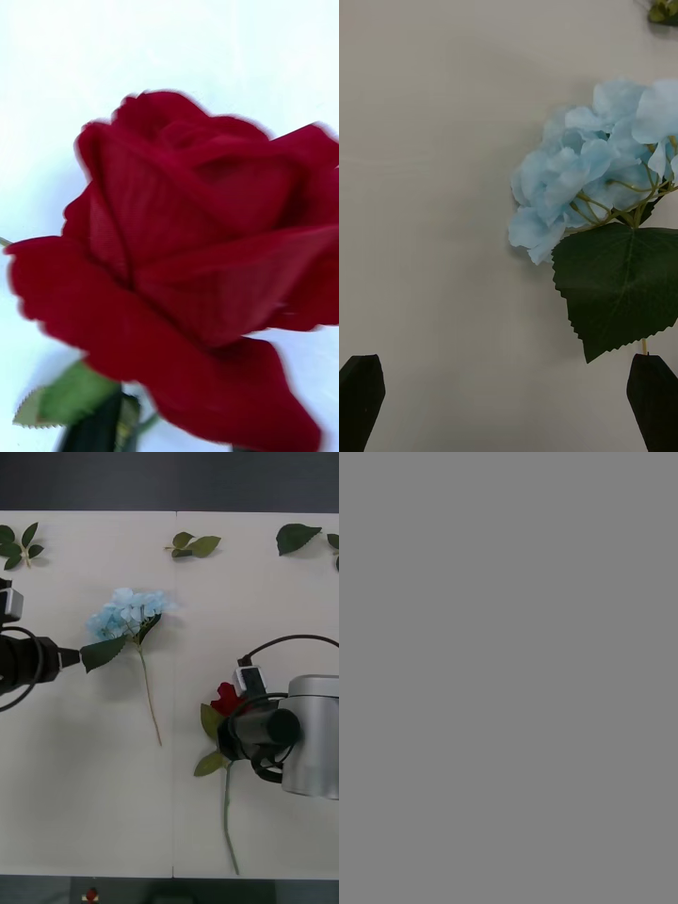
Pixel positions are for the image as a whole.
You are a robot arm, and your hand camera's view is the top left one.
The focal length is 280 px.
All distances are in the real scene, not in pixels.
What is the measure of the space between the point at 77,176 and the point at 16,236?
4.2 centimetres

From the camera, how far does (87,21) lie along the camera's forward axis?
0.354ft

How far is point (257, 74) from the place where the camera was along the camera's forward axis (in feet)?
0.337

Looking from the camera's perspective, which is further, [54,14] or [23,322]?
[23,322]

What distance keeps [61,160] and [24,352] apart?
9.6 centimetres

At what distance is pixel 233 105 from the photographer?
0.346ft

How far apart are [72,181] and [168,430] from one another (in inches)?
4.95

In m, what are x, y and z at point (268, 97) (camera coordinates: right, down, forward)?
(0.038, -0.049, 0.104)

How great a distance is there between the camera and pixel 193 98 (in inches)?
4.22

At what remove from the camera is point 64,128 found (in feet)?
0.380

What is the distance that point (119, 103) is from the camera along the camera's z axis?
11.0 centimetres

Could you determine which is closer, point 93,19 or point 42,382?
point 93,19

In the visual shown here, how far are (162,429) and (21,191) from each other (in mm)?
130

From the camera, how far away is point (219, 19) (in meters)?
0.102

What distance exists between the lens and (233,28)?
0.332ft

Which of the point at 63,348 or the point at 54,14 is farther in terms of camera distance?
the point at 63,348

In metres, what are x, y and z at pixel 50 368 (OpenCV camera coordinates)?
(-0.057, 0.070, 0.136)
